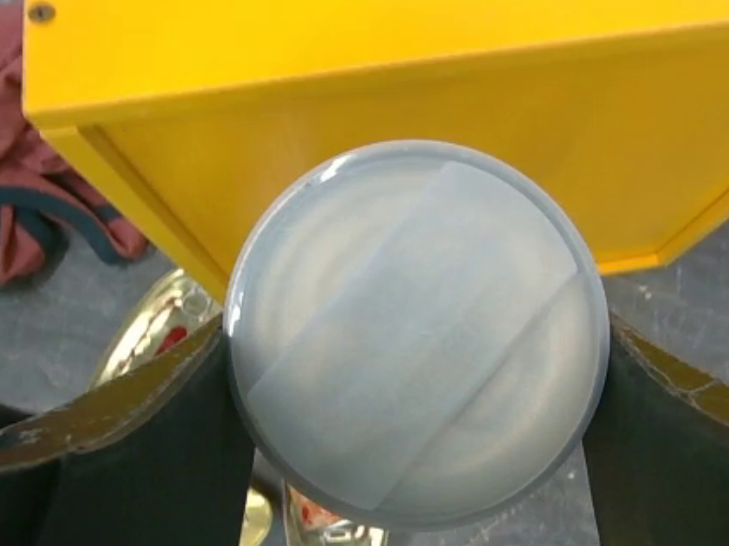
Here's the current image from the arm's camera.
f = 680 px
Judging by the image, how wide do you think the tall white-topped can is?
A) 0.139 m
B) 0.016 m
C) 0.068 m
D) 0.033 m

C

